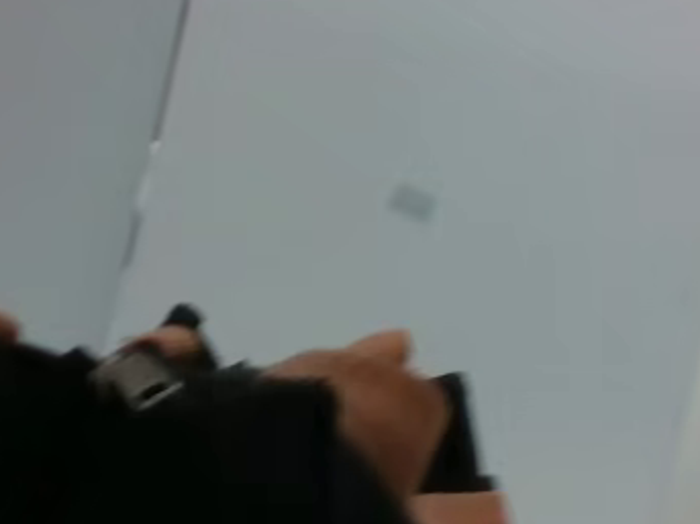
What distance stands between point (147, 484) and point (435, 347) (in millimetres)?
644

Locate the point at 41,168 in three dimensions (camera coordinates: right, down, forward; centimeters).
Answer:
(-19.9, -6.1, 79.4)

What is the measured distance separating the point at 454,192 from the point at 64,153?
0.865 feet

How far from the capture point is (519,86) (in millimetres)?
850

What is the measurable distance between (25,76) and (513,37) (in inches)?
12.72

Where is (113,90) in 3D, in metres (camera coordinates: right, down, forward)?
(-0.163, -0.118, 0.853)

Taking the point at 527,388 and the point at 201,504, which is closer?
the point at 201,504

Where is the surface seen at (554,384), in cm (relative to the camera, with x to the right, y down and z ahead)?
(13.4, 8.1, 83.5)

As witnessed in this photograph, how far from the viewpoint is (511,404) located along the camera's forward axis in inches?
33.11

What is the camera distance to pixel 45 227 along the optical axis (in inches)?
32.07

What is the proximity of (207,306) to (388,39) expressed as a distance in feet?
0.749

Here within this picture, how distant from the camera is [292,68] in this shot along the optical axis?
0.893 metres

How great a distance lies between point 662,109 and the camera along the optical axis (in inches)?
32.60

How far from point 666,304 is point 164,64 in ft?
1.278

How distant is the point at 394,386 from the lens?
25.4 cm

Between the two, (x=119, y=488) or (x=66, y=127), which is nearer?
(x=119, y=488)

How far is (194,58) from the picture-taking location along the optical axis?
914 mm

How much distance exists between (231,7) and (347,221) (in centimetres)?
18.0

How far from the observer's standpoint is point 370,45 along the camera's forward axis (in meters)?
0.879

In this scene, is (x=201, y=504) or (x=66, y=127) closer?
(x=201, y=504)

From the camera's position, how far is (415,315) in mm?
860
